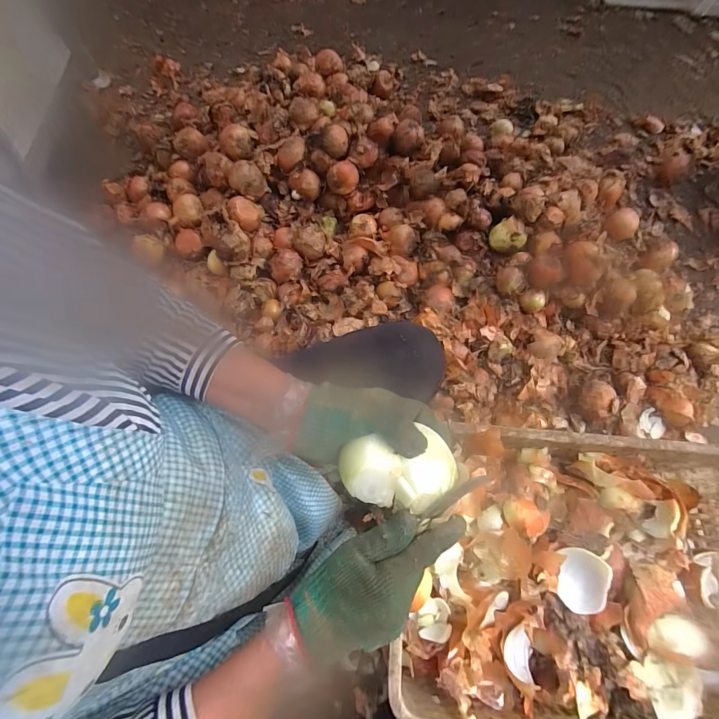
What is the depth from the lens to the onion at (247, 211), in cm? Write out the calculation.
Opposite edges: (230, 198), (259, 227)
Physical span across the view ≈ 10.1 cm
Apparent span = √((259 - 230)² + (227 - 198)²) = 41 px
Focal length ≈ 360 px
Distance from the camera = focal length × physical span / apparent span = 360 × 10.1 / 41 = 88.7 cm
